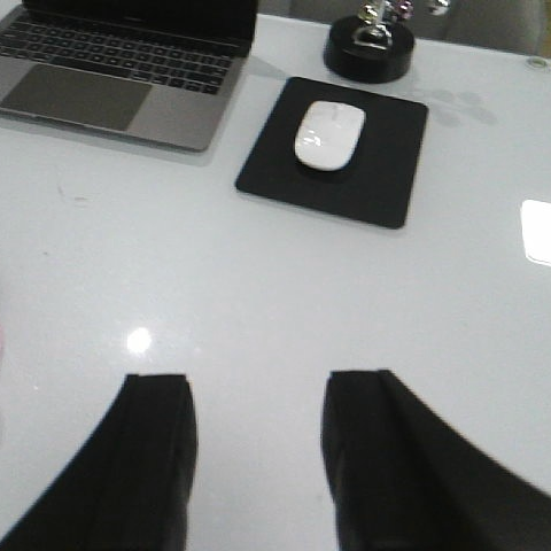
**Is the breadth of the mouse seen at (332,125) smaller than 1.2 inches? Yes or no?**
no

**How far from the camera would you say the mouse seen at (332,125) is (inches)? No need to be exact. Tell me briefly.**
Depth: 22 inches.

